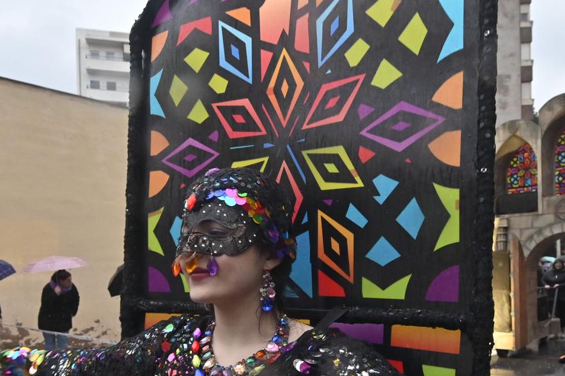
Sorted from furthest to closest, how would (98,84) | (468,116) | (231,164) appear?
(98,84) → (231,164) → (468,116)

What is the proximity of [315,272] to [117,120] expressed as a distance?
10.7m

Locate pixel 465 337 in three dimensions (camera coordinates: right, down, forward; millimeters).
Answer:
(348, 285, 1000)

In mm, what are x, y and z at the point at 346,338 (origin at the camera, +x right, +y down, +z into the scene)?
(133, 313, 1104)

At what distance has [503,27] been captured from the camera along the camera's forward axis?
1624 centimetres

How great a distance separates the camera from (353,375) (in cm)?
101

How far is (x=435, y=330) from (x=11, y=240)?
9936mm

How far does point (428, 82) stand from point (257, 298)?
0.56m

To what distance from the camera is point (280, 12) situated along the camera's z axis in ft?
4.42

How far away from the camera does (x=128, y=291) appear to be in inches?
62.2

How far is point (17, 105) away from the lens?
10.1 m

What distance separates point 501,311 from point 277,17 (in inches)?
347

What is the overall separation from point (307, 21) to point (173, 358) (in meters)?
0.81

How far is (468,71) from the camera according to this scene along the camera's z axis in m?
1.02

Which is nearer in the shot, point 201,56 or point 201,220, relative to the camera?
point 201,220

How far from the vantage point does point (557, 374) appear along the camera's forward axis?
7.33 metres

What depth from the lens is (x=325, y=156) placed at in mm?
1233

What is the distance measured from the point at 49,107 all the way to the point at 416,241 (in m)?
10.5

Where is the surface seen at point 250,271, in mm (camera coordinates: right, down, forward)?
(-65, 180, 1158)

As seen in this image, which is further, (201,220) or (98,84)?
(98,84)

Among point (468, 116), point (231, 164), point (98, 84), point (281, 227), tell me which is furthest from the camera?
point (98, 84)

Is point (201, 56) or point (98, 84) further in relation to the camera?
point (98, 84)

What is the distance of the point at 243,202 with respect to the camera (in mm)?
1153
